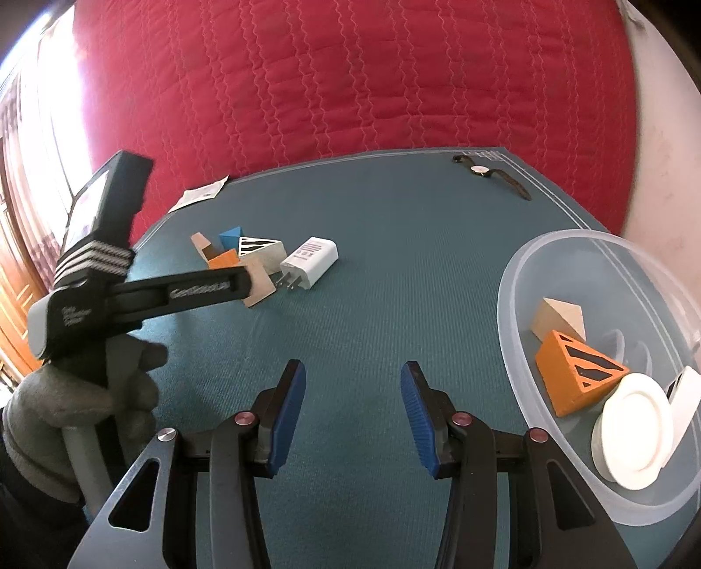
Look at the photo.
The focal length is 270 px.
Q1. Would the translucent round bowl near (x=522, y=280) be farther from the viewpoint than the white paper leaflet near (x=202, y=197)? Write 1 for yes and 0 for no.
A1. 0

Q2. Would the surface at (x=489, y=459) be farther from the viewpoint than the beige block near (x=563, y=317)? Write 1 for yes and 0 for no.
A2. 0

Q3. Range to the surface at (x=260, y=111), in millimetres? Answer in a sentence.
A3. The estimated depth of the surface at (x=260, y=111) from the camera is 464 millimetres.

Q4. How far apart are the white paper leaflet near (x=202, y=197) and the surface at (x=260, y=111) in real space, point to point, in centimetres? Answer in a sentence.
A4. Between the white paper leaflet near (x=202, y=197) and the surface at (x=260, y=111), the distance is 22.9 centimetres.

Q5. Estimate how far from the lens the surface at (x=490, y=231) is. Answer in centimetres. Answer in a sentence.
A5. Looking through the camera, the surface at (x=490, y=231) is about 24.1 centimetres away.

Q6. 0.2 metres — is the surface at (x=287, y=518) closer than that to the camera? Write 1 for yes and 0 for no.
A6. 1

